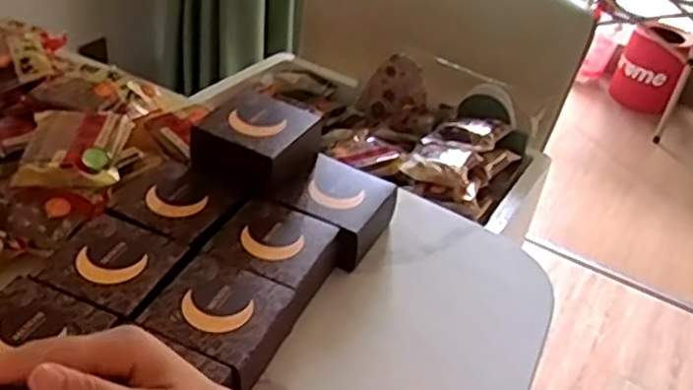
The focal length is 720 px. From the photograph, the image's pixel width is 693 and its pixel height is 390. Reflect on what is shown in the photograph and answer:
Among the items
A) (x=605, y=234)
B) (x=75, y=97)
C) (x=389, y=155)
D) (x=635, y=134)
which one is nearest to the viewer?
(x=75, y=97)

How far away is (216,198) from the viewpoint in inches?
24.00

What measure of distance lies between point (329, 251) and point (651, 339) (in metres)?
1.235

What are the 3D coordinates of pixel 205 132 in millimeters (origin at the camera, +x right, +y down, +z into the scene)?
(-121, -54, 614)

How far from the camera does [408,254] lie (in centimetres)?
64.7

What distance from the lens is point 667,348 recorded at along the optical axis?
156.7cm

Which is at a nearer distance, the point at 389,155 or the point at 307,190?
the point at 307,190

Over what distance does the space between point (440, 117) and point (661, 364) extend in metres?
0.886

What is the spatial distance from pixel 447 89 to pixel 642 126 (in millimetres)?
1427

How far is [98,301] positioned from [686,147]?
6.768 ft

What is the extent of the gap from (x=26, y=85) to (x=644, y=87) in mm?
2004

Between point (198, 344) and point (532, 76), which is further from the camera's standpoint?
point (532, 76)

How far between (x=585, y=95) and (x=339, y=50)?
1401 millimetres

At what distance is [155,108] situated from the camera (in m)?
0.734

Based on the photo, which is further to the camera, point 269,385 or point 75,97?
point 75,97

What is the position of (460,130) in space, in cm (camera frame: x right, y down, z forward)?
(15.1, -8.5, 94.7)

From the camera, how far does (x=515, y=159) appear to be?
96.6 centimetres

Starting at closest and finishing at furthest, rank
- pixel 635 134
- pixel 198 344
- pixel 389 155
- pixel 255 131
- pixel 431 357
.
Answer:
pixel 198 344
pixel 431 357
pixel 255 131
pixel 389 155
pixel 635 134

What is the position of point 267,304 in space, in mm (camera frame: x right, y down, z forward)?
(-58, 80, 522)

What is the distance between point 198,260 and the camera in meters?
0.551

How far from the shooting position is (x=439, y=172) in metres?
0.863

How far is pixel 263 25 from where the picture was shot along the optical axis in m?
1.481

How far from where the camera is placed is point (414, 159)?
34.50 inches
